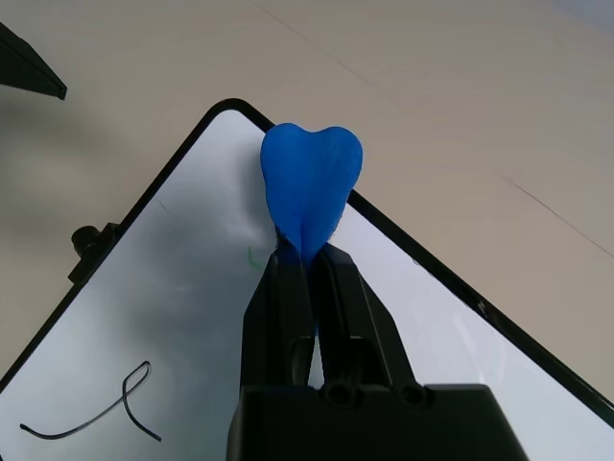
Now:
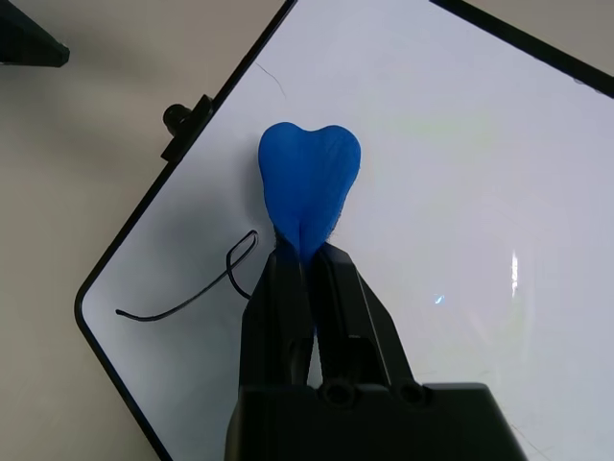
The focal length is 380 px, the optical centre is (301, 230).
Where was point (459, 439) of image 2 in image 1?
on the gripper
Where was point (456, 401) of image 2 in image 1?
on the gripper
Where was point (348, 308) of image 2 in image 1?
on the gripper
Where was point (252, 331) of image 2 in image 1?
on the gripper
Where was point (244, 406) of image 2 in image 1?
on the gripper
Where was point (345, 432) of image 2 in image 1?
on the gripper
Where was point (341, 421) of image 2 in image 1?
on the gripper
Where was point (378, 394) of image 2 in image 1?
on the gripper
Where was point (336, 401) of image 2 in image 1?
on the gripper
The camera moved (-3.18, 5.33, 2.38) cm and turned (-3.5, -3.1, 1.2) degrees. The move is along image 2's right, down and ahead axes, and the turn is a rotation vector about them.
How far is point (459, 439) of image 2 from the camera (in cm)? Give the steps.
Same point in image 1: it moves with the camera, so can't triangulate
Depth by eye ≈ 6.0 cm
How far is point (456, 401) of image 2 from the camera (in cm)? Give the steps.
Same point in image 1: it moves with the camera, so can't triangulate
Depth by eye ≈ 6.6 cm
